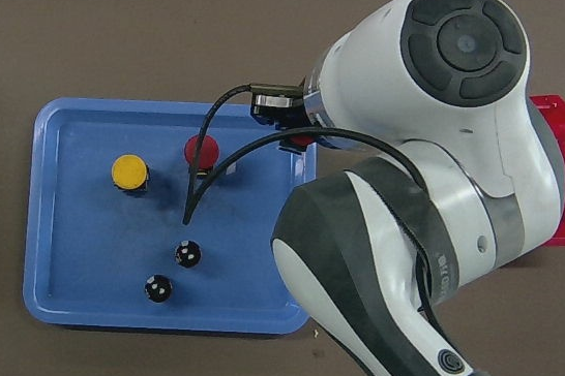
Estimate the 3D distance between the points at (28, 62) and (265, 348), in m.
0.451
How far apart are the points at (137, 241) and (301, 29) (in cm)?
33.1
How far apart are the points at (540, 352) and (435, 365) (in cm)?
55.6
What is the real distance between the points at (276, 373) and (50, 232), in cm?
31.5
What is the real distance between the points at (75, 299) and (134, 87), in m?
0.267
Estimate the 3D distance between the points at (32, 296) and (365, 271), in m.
0.511
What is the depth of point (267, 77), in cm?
87.4
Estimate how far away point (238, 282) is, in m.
0.843
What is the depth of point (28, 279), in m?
0.819
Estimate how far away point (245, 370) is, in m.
0.831
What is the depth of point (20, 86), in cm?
87.5
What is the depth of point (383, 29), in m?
0.399
